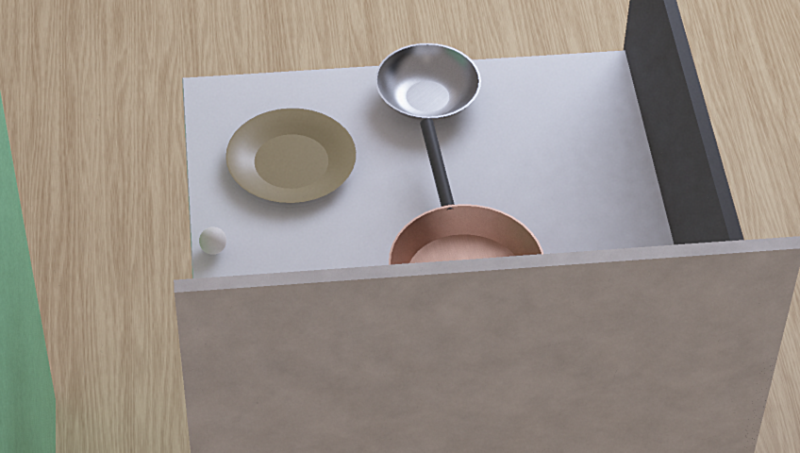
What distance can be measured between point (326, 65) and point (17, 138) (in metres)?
0.720

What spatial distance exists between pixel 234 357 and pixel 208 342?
4.6 centimetres

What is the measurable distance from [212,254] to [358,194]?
10.38 inches

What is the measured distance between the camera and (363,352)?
268.4cm

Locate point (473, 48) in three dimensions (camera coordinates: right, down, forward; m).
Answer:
(0.169, -0.411, 4.850)

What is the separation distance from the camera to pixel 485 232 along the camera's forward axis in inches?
129.53

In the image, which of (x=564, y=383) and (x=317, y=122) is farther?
(x=317, y=122)

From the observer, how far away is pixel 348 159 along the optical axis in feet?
11.097

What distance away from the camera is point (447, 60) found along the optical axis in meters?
3.526

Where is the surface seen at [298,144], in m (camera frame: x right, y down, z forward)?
(-0.165, -0.133, 3.419)

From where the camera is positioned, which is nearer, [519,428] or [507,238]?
[519,428]

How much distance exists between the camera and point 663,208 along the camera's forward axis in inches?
131.68

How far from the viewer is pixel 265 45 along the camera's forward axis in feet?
15.898

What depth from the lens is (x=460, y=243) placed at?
129.29 inches

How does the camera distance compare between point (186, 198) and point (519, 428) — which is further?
point (186, 198)

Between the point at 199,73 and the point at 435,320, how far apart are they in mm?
2241

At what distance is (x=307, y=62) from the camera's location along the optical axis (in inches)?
189.40

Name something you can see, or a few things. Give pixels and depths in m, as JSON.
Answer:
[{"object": "ball", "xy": [212, 241], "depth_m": 3.234}, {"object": "bowl", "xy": [427, 81], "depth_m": 3.520}]
